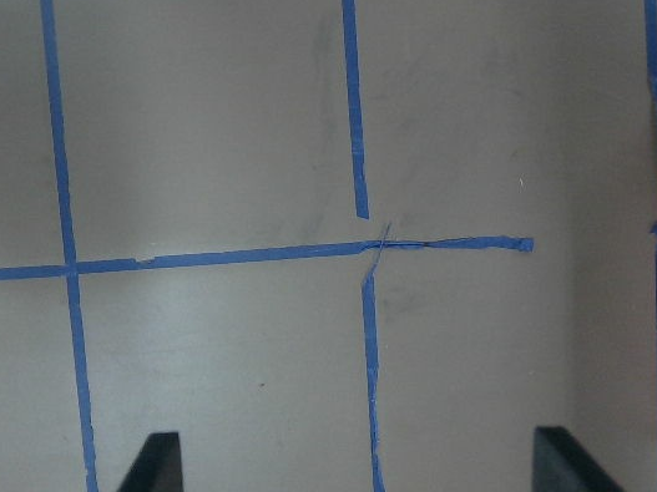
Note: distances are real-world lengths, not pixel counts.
How far is it from the spot at column 567, row 167 over to the spot at column 43, row 72? Roughly is fine. Reply in plain English. Around 43 centimetres.
What distance separates the spot at column 349, row 179 from the camera? Roughly is fine. Reply in plain English. Estimated at 47 centimetres.
Find the depth of the spot at column 545, row 20. Roughly is fine. Reply in plain English. I'd say 45 centimetres.
Give the depth of the spot at column 64, row 99 relative to the camera. Roughly is fine. Reply in plain English. Maybe 46 centimetres.
Depth reading at the spot at column 567, row 167? Roughly is fine. Reply in plain English. About 47 centimetres from the camera.
depth from camera for the spot at column 43, row 72
Roughly is fine. Reply in plain English. I'd say 46 centimetres.
I want to know how far the spot at column 35, row 325 is from the camera. Roughly is fine. Reply in plain English. The depth is 48 centimetres.
